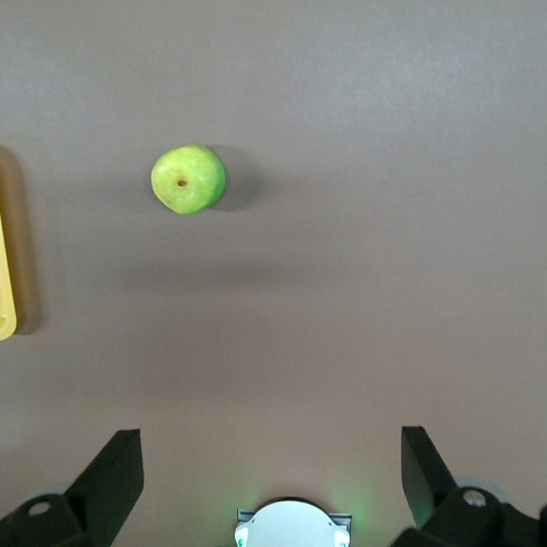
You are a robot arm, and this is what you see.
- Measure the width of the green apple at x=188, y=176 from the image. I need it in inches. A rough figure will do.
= 3
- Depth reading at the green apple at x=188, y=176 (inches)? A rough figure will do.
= 19
